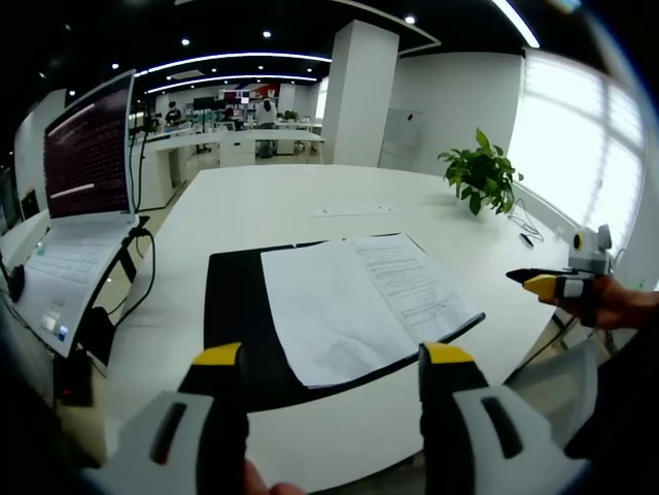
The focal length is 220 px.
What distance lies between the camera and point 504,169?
26.04 inches

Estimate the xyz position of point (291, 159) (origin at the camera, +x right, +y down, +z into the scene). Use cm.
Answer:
(-87.2, -192.7, 443.1)

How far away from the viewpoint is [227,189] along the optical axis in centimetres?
71.3

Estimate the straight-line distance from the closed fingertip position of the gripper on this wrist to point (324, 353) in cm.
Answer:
17.4

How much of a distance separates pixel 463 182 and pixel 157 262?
1.09 m

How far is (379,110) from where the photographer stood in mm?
2581

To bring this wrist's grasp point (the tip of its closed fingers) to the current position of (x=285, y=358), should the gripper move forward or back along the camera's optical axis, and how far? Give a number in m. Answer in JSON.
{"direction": "forward", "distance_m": 0.141}

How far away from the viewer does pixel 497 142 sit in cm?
174.5

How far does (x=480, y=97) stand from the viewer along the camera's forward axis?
1731 millimetres

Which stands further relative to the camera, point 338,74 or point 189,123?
point 189,123

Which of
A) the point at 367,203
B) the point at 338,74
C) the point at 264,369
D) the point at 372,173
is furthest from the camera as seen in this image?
the point at 338,74

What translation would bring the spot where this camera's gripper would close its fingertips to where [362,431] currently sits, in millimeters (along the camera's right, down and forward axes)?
(33, 155, 67)

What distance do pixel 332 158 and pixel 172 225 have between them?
2.69 metres

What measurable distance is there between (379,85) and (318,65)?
446.9 cm

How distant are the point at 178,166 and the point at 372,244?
3.25 metres

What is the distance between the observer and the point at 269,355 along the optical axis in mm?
257

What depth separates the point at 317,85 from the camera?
599.2 centimetres

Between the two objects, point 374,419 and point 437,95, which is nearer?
point 374,419

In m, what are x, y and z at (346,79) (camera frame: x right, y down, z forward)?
(0.188, -2.136, 2.166)

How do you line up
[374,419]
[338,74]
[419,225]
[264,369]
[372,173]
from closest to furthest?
[374,419] → [264,369] → [419,225] → [372,173] → [338,74]

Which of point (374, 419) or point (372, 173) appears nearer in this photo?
point (374, 419)

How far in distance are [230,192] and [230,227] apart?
10.24 inches

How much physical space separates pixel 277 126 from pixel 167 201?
293.6 centimetres

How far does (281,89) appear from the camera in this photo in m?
5.84

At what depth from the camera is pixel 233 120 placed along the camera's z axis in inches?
131.58

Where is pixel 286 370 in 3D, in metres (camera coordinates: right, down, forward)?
(-0.058, 0.158, 0.242)

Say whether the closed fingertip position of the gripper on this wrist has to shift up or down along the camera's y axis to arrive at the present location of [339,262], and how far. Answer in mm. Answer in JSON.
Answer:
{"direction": "up", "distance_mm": 29}
